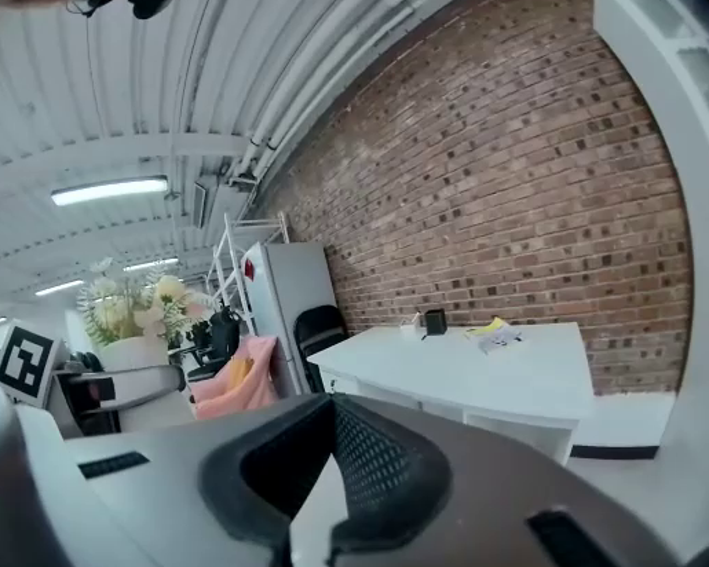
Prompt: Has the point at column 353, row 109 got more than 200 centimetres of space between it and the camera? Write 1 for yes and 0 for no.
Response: 0

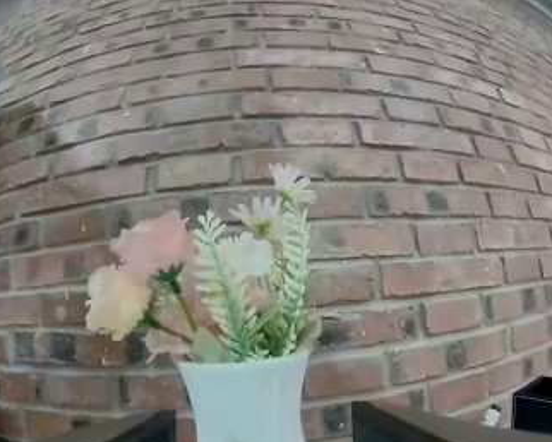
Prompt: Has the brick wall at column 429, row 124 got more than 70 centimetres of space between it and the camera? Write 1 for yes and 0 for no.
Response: 0

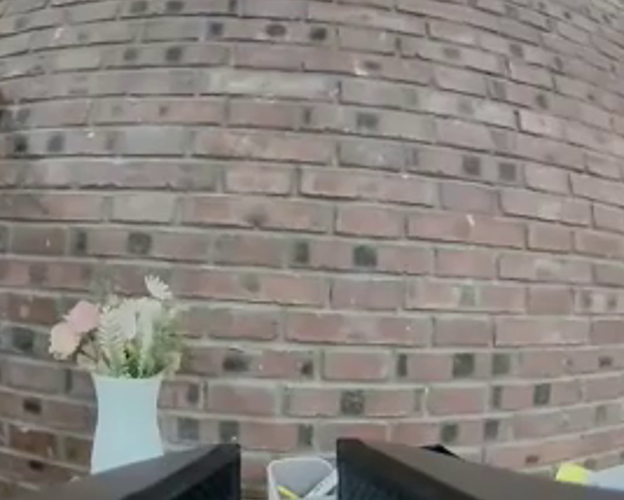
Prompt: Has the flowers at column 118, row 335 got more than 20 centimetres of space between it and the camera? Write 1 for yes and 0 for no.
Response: 1

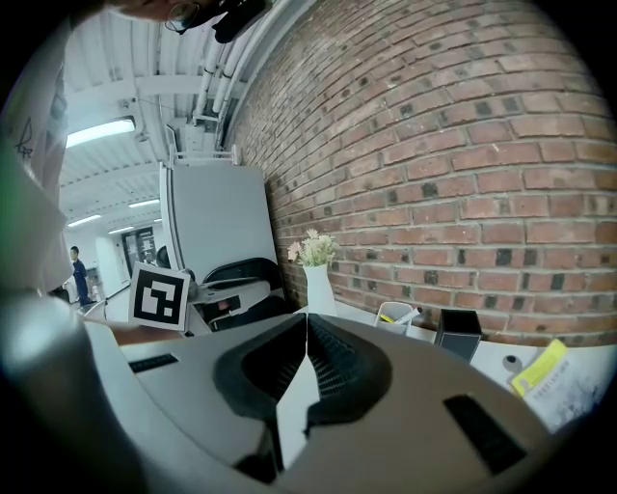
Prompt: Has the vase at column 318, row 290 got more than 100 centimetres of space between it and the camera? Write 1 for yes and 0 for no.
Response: 0

